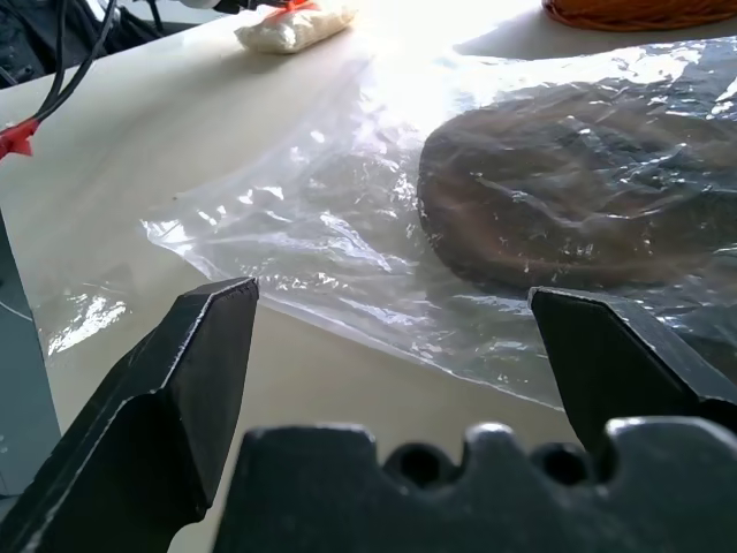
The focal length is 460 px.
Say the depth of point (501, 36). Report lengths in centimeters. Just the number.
35.8
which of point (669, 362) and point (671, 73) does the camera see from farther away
point (671, 73)
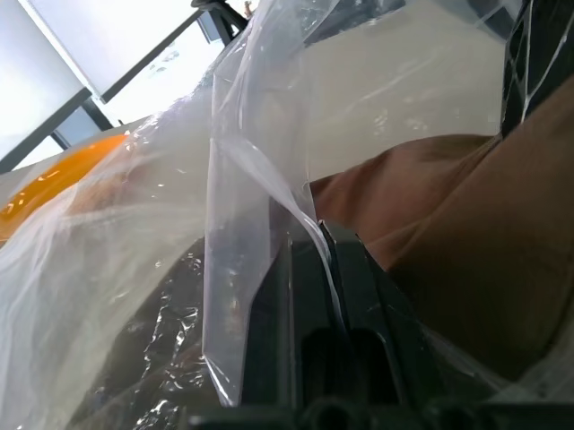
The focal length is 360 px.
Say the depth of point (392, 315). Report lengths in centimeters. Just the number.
6.5
